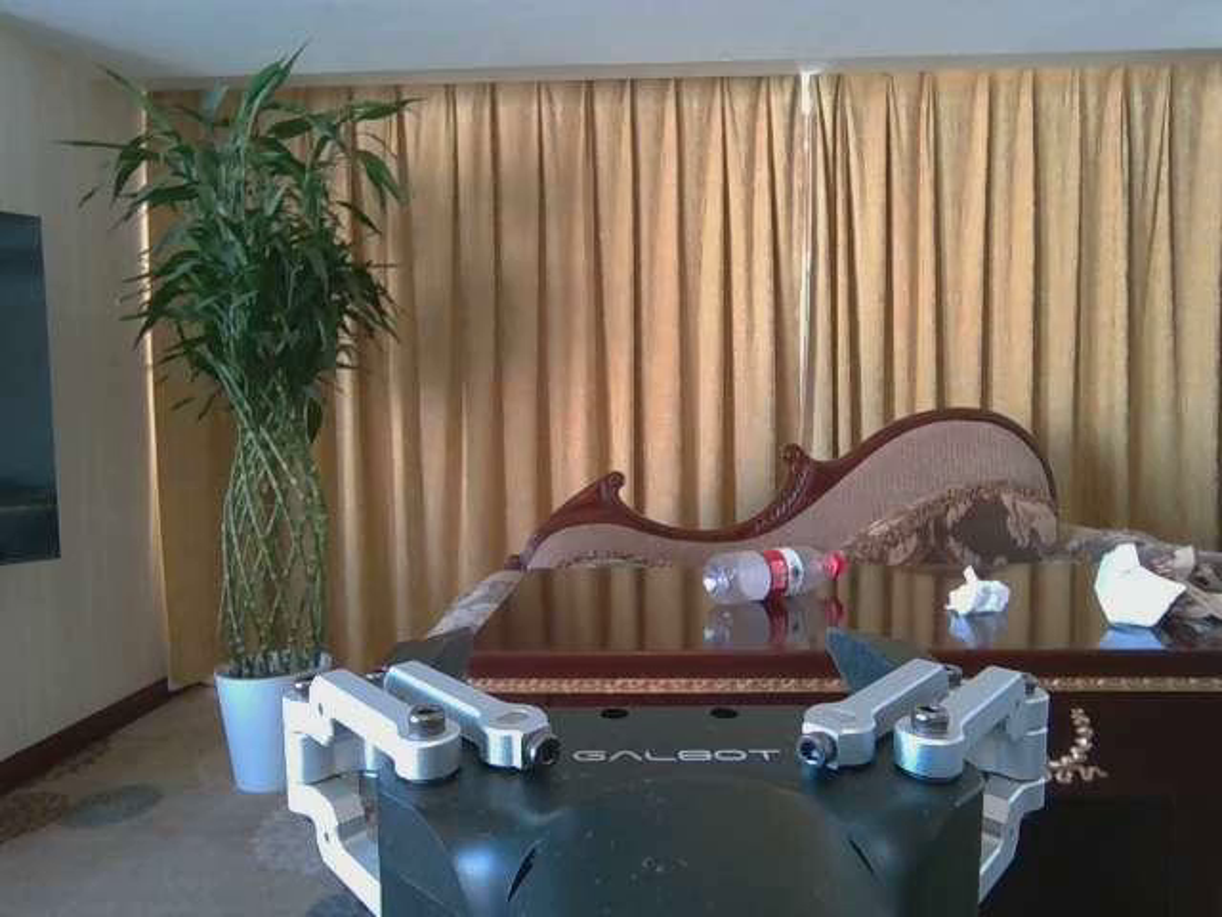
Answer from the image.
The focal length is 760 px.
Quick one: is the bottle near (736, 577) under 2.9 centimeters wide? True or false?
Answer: false
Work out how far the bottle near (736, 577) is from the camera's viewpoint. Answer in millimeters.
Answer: roughly 915 millimeters
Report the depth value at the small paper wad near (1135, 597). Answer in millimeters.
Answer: roughly 793 millimeters
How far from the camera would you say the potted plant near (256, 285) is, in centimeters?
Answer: roughly 205.7 centimeters
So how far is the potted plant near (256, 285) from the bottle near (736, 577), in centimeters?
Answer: roughly 172.7 centimeters
